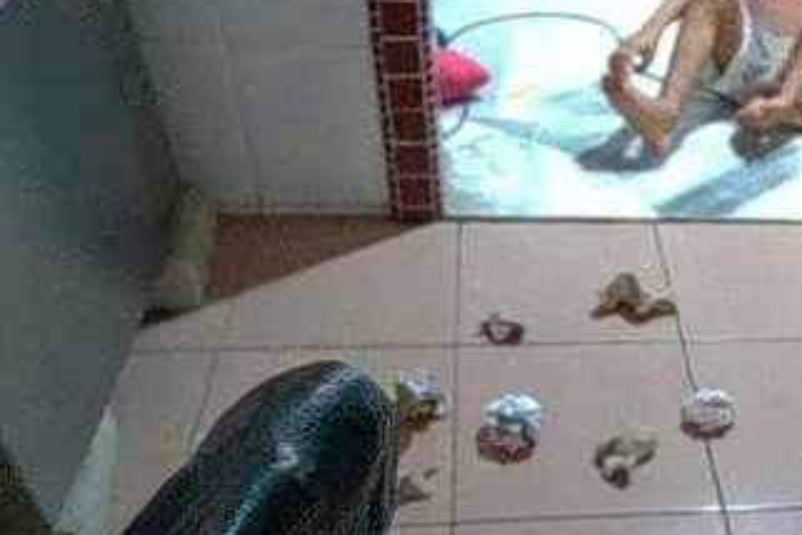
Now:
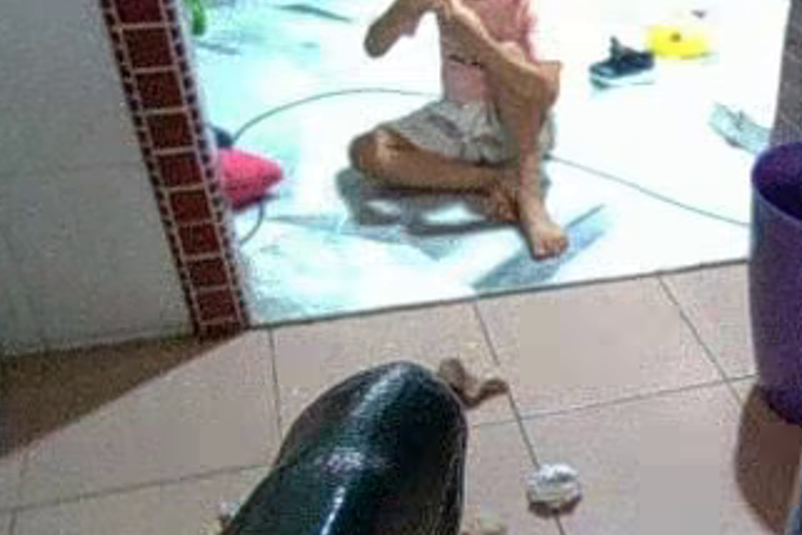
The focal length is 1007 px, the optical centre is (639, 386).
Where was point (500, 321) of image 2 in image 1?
[678, 246]
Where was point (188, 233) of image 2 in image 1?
[400, 119]
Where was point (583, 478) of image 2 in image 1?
[737, 407]
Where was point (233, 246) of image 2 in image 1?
[438, 138]
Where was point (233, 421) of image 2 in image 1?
[417, 300]
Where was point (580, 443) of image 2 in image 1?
[739, 374]
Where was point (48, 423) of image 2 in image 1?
[255, 277]
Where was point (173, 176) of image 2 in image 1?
[395, 62]
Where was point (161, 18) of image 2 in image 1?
out of view
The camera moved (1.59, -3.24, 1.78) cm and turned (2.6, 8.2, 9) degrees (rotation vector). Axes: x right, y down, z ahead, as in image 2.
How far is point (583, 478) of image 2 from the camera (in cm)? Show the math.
Same point in image 1: (737, 407)
Lens distortion: small
With the camera's turn undone = (737, 407) rotated by (-2.6, -8.2, -9) degrees = (599, 448)
Parallax in y = 448 - 478 = -30 px
Pixels from centre = 448 - 386 = 62 px
Depth = (focal length × move down - pixels from centre × move ahead) / parallax = (1007 × (-3.24) - 62 × 1.78) / (-30) = (-3262.68 - 110.36) / (-30) = -3373.04 / (-30) = 112.4 cm
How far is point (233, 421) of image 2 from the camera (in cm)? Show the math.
Same point in image 1: (417, 300)
Lens distortion: small
With the camera's turn undone = (417, 300) rotated by (-2.6, -8.2, -9) degrees = (253, 392)
Parallax in y = 392 - 421 = -29 px
Pixels from centre = 392 - 386 = 6 px
Depth = (focal length × move down - pixels from centre × move ahead) / parallax = (1007 × (-3.24) - 6 × 1.78) / (-29) = (-3262.68 - 10.68) / (-29) = -3273.36 / (-29) = 112.9 cm
